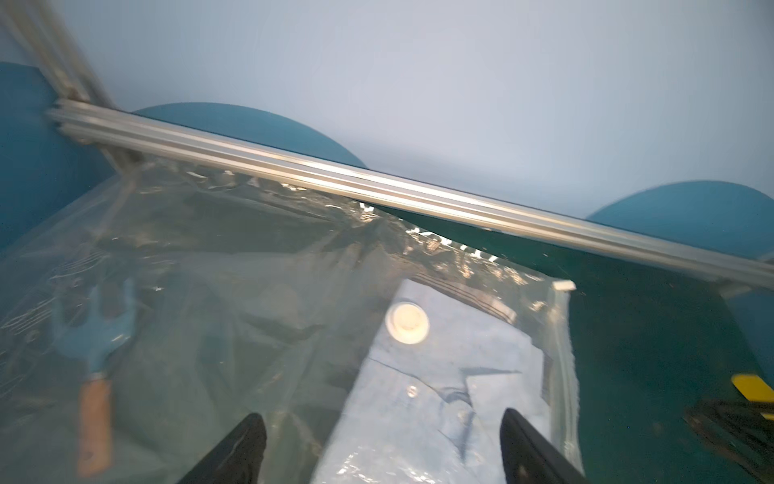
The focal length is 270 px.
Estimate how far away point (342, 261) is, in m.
0.401
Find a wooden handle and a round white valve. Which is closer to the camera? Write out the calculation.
Wooden handle: pixel (95, 424), depth ≈ 26.6 cm
Round white valve: pixel (406, 322), depth ≈ 32.6 cm
Depths: 26.6 < 32.6
Answer: wooden handle
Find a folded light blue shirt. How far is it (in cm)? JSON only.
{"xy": [419, 402], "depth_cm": 28.6}
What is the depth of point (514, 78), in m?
0.317
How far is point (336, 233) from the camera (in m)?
0.421
